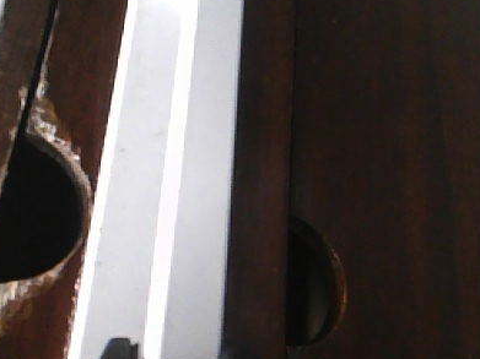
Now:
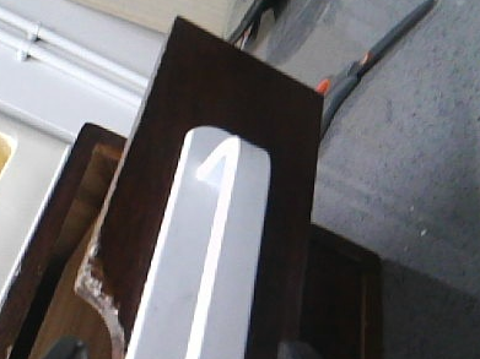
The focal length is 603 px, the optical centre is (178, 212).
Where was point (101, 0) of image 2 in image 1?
out of view
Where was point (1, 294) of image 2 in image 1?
out of view
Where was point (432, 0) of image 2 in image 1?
out of view
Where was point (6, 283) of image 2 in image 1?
out of view
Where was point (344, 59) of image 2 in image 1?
out of view
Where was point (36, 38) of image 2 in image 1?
out of view
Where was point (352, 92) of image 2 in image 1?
out of view
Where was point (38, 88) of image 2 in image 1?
out of view
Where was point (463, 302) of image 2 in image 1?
out of view
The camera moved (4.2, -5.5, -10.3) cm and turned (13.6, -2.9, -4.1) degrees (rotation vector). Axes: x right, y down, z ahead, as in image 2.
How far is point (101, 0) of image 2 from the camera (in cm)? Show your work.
Same point in image 1: out of view, so can't triangulate
Depth by eye: about 111.1 cm
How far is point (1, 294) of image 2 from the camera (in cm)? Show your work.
Same point in image 1: out of view, so can't triangulate
Depth by eye: about 28.3 cm
